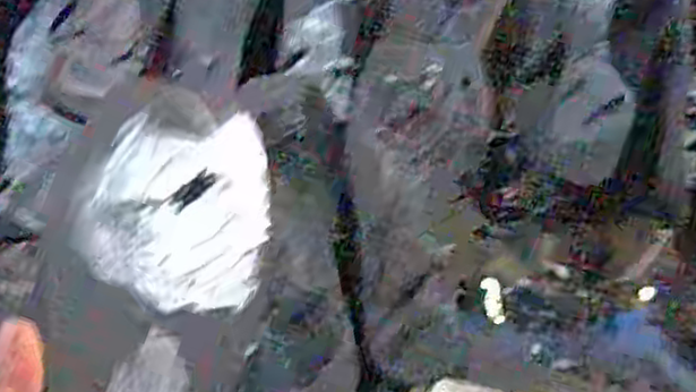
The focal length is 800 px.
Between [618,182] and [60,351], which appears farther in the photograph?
[618,182]

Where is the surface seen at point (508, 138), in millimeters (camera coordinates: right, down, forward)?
(130, -48, 653)

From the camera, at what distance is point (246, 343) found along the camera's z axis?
1.133 feet

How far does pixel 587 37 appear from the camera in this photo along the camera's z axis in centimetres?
67.3

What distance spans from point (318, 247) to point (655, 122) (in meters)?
0.297

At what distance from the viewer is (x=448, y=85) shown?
66.4 cm

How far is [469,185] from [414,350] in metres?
0.143

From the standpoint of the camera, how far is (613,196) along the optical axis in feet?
2.107

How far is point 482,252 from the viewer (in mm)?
621

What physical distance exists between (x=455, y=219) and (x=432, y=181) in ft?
0.110

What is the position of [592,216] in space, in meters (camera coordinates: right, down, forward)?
(0.192, 0.015, 0.639)

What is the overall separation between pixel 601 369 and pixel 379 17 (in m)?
0.330

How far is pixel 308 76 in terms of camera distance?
647 mm

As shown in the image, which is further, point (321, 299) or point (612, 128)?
point (612, 128)

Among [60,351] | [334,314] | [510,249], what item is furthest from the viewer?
[510,249]

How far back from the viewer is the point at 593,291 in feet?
2.037

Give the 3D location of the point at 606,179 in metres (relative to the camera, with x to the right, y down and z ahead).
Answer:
(0.205, -0.014, 0.645)

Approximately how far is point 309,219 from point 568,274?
206mm

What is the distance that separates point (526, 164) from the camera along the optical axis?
0.648 metres

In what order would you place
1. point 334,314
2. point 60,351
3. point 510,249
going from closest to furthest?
1. point 60,351
2. point 334,314
3. point 510,249

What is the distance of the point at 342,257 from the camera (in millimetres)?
581

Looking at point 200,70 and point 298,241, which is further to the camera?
point 200,70

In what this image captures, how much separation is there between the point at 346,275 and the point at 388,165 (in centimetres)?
9.9
